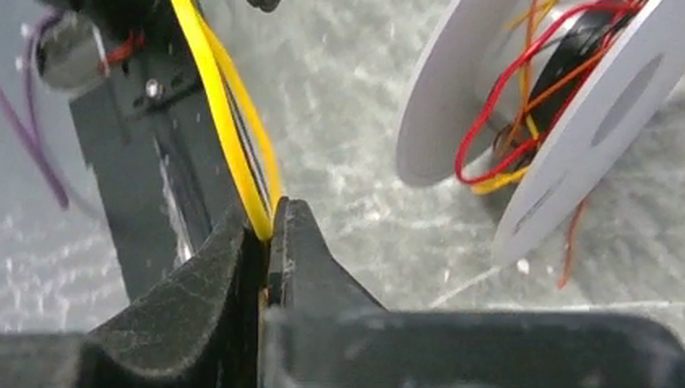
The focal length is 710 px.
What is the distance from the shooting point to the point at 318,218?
0.486 m

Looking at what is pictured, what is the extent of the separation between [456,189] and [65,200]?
30.3cm

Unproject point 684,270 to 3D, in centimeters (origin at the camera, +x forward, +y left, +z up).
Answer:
(41.6, -19.4, -4.2)

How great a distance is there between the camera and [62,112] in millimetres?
567

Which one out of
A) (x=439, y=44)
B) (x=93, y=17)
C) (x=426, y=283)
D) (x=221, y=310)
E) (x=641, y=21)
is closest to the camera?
(x=221, y=310)

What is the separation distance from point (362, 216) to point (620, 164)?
0.164 metres

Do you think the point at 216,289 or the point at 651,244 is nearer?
the point at 216,289

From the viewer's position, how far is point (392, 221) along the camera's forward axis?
471mm

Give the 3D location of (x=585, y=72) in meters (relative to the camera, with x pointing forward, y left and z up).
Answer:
(0.313, -0.107, 0.054)

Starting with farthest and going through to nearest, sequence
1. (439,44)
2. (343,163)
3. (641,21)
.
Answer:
(343,163) > (439,44) > (641,21)

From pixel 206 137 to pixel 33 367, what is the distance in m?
0.500

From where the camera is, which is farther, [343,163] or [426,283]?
[343,163]

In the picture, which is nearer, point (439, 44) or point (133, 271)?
point (439, 44)

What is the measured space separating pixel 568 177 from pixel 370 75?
7.49 inches

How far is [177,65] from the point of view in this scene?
538 mm

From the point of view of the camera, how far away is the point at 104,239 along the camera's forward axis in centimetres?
52.6

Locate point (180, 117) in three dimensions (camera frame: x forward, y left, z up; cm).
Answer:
(53.5, 12.5, 5.9)

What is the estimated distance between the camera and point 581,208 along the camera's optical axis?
17.26 inches

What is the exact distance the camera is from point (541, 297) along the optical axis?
0.434 m

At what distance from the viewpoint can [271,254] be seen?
0.373 ft

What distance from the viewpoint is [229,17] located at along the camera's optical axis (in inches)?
21.53

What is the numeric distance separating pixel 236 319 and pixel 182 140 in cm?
46.1

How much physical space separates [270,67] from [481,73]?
0.227 meters
